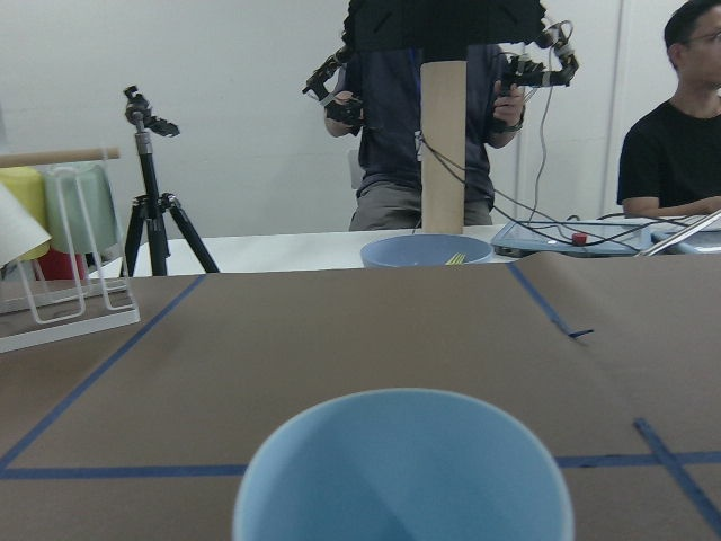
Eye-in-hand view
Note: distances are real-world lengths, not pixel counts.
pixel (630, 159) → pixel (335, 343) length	143.4 cm
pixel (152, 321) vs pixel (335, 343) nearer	pixel (335, 343)
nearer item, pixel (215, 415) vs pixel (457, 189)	pixel (215, 415)
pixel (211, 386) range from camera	40.5 cm
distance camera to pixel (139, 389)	40.7 cm
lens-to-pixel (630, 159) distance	156.8 cm
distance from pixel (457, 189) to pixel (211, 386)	93.9 cm
